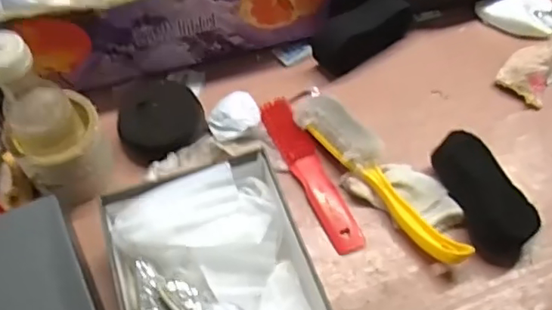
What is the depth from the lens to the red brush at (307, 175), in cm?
60.3
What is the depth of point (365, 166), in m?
0.560
